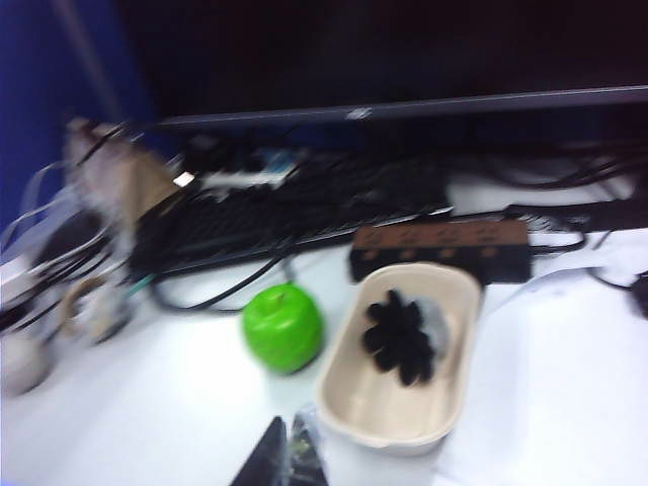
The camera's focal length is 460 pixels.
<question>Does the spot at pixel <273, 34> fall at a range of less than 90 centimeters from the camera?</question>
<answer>yes</answer>
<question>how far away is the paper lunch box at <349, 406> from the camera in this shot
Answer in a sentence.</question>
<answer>The z-distance from the camera to the paper lunch box at <349, 406> is 39.6 centimeters.</answer>
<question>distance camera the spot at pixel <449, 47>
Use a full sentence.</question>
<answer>The camera's distance to the spot at pixel <449, 47> comes out to 49.0 centimeters.</answer>
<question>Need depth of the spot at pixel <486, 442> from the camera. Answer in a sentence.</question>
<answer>The distance from the camera to the spot at pixel <486, 442> is 35.2 centimeters.</answer>
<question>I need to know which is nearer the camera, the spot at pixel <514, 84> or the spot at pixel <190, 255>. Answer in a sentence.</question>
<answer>In this photo, of the spot at pixel <514, 84> and the spot at pixel <190, 255>, the one closer to the camera is the spot at pixel <514, 84>.</answer>
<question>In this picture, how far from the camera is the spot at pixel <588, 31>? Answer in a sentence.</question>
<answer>The range from the camera to the spot at pixel <588, 31> is 44.1 centimeters.</answer>
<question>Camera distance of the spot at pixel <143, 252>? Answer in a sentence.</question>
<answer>The estimated depth of the spot at pixel <143, 252> from the camera is 61.4 centimeters.</answer>
